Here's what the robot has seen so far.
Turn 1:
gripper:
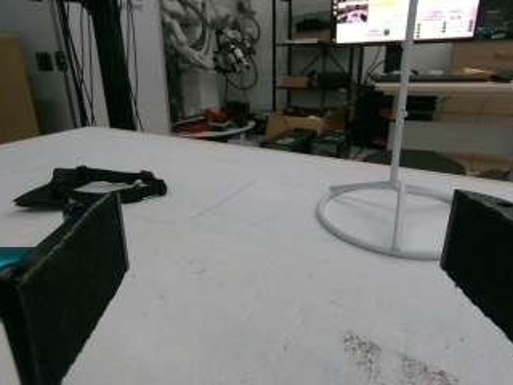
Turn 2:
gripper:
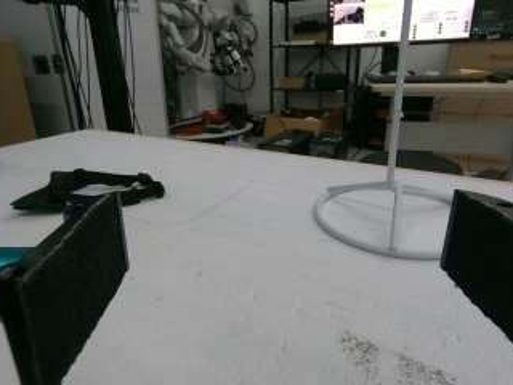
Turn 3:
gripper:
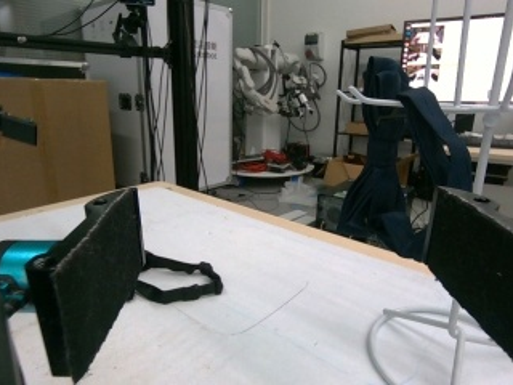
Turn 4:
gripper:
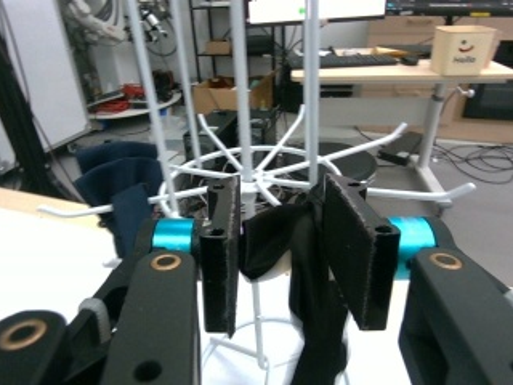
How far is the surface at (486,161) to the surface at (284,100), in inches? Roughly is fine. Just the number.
60

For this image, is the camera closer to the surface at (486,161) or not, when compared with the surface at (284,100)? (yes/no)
yes

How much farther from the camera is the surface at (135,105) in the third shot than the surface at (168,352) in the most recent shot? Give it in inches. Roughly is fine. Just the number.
87

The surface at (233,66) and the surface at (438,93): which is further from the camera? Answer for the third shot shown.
surface at (233,66)

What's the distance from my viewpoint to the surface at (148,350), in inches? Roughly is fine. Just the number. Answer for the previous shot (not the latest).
11

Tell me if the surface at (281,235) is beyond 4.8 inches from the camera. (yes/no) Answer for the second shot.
yes

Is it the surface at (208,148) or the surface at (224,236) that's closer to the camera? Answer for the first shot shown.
surface at (224,236)

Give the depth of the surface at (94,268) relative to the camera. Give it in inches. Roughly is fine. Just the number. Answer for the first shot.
3

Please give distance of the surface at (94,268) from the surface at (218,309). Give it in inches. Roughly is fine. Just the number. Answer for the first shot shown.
5

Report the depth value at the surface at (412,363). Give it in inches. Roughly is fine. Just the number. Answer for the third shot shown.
11

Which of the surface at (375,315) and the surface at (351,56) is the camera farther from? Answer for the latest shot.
surface at (351,56)

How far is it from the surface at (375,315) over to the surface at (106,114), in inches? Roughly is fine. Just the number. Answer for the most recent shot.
118

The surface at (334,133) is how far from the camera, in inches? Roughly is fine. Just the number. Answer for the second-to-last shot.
132

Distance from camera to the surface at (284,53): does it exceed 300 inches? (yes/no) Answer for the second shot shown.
no

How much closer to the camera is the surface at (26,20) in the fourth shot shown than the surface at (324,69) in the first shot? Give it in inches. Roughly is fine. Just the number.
53

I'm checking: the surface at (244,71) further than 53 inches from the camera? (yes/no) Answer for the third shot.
yes

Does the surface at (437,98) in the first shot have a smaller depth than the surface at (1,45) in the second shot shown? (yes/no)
no

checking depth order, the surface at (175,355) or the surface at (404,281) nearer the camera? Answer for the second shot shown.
surface at (175,355)

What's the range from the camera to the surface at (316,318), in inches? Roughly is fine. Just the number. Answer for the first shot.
7

